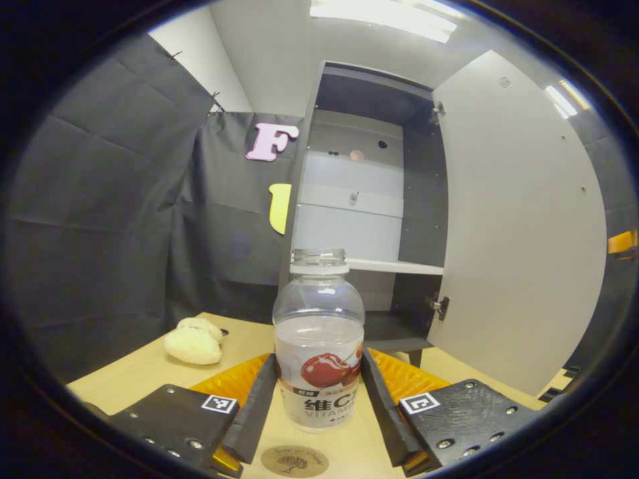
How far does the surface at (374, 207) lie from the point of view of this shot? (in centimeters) 47.7 cm
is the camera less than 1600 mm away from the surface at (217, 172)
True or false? true
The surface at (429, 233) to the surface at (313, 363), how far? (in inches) 13.8 in
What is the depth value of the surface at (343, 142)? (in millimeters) 465 mm
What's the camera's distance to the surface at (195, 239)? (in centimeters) 73.9 cm
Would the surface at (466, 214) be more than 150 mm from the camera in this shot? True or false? true
